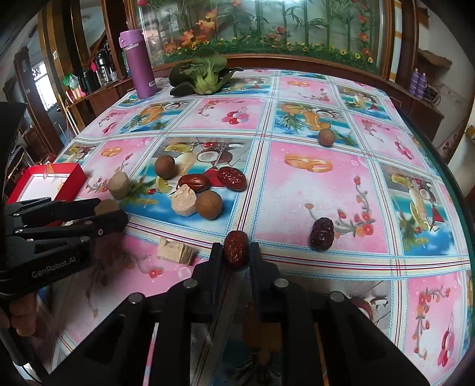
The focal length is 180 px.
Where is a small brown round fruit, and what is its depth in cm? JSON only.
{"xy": [208, 201], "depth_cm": 13.7}
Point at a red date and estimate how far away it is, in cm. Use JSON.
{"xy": [231, 177], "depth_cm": 16.0}
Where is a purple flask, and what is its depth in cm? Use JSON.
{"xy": [141, 78], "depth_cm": 36.7}
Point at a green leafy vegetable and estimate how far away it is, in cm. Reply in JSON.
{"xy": [205, 74], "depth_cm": 30.3}
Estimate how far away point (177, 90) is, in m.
0.337
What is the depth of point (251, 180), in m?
0.174
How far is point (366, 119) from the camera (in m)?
0.256
